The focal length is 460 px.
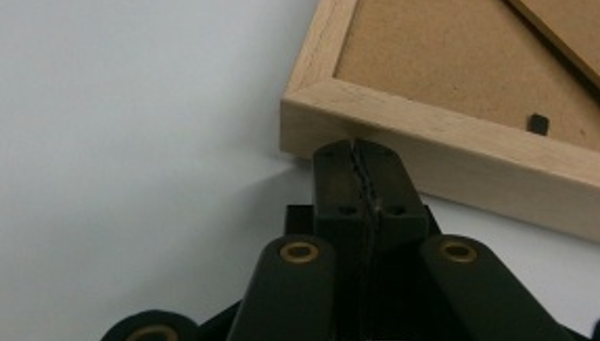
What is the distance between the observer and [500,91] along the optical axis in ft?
0.434

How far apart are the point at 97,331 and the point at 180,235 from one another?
0.029m

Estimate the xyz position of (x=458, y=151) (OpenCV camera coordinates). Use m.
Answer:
(0.033, -0.004, 0.094)

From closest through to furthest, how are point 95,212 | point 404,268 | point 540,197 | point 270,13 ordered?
1. point 404,268
2. point 540,197
3. point 95,212
4. point 270,13

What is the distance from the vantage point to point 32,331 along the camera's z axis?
105 mm

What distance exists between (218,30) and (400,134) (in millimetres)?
80

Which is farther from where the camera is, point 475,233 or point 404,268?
point 475,233

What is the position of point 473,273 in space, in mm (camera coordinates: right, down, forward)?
(25, 15, 64)

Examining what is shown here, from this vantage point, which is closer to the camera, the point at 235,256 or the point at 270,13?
the point at 235,256

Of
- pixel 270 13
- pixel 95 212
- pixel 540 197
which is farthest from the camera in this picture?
pixel 270 13

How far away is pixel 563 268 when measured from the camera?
11.6cm

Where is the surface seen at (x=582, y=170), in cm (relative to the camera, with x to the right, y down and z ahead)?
(5.8, 0.0, 9.1)

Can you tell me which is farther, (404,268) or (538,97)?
(538,97)

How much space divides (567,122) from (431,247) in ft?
0.274

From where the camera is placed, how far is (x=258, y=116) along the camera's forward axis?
0.133 m

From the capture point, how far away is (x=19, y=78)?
135 millimetres

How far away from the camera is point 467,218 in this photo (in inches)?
4.36

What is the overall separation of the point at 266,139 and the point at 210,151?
1.6cm

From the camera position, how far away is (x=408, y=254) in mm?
73

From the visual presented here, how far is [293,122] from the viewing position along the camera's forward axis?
101mm

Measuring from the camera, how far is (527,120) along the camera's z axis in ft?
0.414

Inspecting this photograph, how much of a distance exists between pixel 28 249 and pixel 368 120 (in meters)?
0.089

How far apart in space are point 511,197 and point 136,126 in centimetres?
10.0
